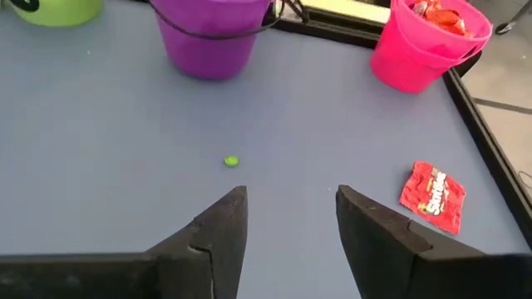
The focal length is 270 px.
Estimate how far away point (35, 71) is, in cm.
32.5
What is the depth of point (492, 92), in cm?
216.0
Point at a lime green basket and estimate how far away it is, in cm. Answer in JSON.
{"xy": [51, 17], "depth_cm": 36.2}
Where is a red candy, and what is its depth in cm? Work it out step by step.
Position in the image: (433, 195)
Opposite edges: (408, 179), (460, 211)
Span in the image = √((460 - 408)² + (211 - 179)²) = 61 px
Physical span ≈ 7.3 cm
Distance = focal length · physical span / span in the image = 270 · 7.3 / 61 = 32.3 cm
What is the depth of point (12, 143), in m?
0.27
